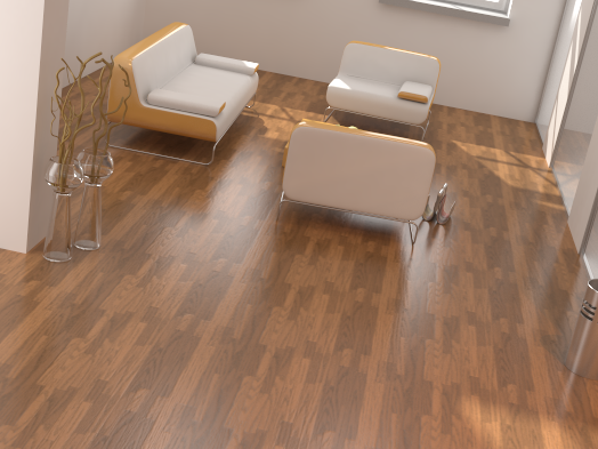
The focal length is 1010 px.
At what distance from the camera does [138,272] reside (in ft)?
17.6

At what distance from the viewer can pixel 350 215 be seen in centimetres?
685

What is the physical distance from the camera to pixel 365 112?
9.00m

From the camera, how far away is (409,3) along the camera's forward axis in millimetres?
10415

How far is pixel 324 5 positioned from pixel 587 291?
247 inches

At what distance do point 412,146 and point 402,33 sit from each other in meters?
4.62

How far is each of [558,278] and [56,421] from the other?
11.8ft

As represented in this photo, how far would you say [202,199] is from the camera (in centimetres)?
665

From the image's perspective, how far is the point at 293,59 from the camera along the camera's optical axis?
10.8 metres

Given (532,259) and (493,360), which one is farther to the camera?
(532,259)

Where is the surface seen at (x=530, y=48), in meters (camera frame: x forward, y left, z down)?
(10.46, -2.36, -1.79)

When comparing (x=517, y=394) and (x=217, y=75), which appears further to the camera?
(x=217, y=75)

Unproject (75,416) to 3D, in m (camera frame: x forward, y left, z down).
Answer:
(3.95, 0.88, 0.76)

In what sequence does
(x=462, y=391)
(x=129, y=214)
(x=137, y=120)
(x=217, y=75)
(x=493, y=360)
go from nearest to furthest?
(x=462, y=391)
(x=493, y=360)
(x=129, y=214)
(x=137, y=120)
(x=217, y=75)

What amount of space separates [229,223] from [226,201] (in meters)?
0.41

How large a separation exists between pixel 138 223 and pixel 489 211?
2.74 meters

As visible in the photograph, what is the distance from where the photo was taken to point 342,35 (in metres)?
10.7

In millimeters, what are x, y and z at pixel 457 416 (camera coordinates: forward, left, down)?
(4475, -701, 850)

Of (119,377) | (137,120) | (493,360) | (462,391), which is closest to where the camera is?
(119,377)

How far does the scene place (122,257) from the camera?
552cm

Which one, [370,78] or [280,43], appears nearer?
[370,78]

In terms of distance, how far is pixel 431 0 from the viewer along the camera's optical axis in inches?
422

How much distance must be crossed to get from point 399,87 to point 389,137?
128 inches
